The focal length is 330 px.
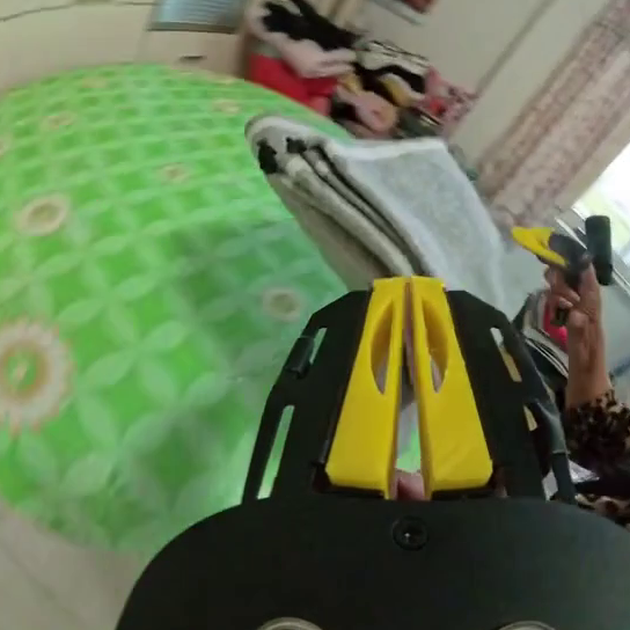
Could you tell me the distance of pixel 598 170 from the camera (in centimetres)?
157.9

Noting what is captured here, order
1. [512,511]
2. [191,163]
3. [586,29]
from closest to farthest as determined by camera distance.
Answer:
[512,511], [191,163], [586,29]

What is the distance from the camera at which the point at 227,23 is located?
1126 millimetres

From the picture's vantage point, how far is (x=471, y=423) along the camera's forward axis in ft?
0.22

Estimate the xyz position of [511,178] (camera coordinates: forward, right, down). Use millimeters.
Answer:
(1805, 1305, -930)

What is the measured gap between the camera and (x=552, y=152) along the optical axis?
1576 millimetres

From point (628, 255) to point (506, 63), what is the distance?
2181 mm

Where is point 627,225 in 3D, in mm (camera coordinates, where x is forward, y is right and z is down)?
(1959, 2806, -789)

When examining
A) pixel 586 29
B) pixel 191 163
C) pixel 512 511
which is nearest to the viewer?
pixel 512 511

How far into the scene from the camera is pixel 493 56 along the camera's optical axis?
159.3cm

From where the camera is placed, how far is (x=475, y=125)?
1.91m

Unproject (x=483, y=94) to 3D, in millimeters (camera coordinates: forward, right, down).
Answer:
(1770, 1136, -1596)

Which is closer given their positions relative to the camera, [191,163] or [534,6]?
[191,163]

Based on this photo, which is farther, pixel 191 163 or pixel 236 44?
pixel 236 44

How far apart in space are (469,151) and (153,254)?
7.862 ft

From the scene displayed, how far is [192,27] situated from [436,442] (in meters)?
1.65

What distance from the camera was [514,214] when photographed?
195.6cm

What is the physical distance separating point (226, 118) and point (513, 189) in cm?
199.4

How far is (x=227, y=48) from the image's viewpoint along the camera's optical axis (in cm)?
125.2

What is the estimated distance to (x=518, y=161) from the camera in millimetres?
1733

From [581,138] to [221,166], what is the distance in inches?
90.03

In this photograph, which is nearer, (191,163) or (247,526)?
(247,526)

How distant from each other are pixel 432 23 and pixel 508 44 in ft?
1.97
